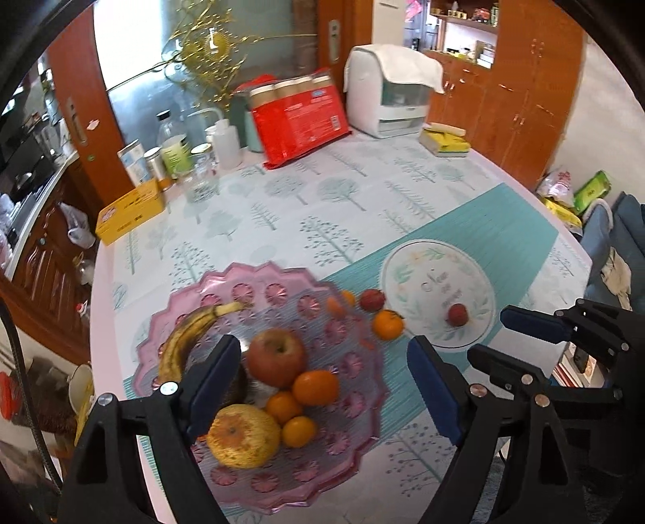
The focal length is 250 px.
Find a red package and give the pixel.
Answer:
[300, 117]

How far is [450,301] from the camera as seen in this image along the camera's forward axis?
1.119 ft

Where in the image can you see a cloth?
(404,64)

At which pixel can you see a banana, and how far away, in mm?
[190, 335], 243 mm

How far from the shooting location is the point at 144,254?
1.312 ft

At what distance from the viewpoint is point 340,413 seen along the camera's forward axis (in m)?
0.225

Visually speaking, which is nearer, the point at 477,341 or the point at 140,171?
the point at 477,341

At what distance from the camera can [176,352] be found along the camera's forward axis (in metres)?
0.224

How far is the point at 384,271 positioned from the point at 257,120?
0.421 meters

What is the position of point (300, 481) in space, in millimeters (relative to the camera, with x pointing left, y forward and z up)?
(19, 171, -194)

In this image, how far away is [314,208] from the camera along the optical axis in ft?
1.514

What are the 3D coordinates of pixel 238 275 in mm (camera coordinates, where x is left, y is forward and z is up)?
(101, 294, -2)

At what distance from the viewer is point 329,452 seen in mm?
194

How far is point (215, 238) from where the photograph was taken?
0.420 m

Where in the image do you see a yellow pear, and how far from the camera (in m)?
(242,435), 0.175 m

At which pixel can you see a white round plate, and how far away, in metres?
(440, 290), 0.353 metres

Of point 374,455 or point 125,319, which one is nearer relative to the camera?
point 374,455

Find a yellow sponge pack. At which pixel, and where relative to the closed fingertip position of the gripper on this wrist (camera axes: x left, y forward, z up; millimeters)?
(446, 143), offset (-360, 447, 409)

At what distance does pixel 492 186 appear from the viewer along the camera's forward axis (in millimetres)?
539

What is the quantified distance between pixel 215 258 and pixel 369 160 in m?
0.440

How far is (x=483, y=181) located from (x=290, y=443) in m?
0.731

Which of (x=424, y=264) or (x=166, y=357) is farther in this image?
(x=424, y=264)

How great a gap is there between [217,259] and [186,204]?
8.20 inches
